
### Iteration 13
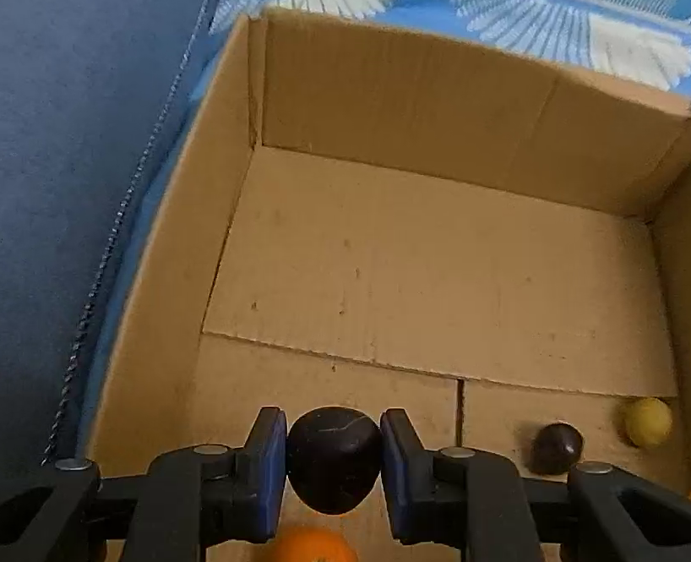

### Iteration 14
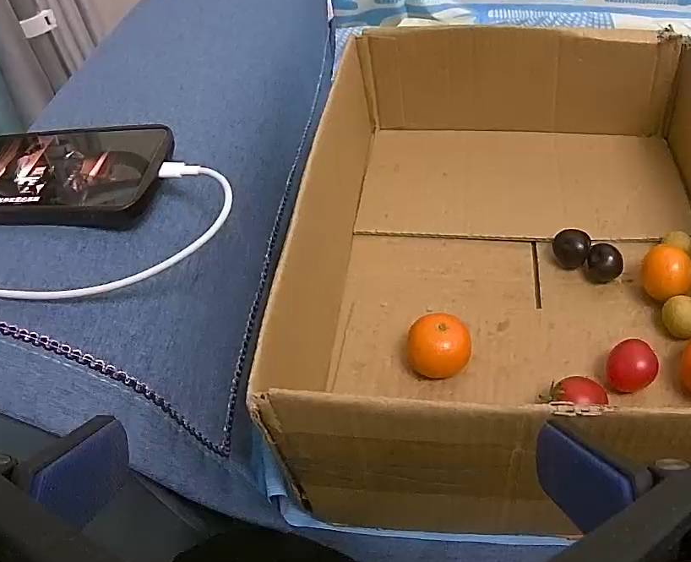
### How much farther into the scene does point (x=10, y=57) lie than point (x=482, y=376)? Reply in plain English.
It's 38.3 cm farther away.

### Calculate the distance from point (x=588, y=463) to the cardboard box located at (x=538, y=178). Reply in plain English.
roughly 40.0 cm

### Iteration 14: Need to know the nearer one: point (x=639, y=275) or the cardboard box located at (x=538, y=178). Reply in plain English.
That's point (x=639, y=275).

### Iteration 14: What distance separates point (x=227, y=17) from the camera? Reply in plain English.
Estimated at 50.3 cm.

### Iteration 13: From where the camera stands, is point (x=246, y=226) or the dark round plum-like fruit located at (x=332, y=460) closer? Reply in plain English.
The dark round plum-like fruit located at (x=332, y=460) is closer to the camera.

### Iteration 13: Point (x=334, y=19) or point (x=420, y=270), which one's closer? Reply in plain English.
Point (x=334, y=19) is closest.

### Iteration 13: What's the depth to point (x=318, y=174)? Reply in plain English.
Close to 36.7 cm.

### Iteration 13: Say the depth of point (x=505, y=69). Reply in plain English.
About 30.5 cm.

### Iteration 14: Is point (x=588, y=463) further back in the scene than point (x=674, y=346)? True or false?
false

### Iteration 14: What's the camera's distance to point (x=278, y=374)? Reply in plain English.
That's 29.9 cm.

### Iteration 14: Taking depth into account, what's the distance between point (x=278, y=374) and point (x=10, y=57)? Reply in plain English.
It's about 72.3 cm.

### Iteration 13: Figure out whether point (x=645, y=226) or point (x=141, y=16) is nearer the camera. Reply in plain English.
The nearer one is point (x=141, y=16).

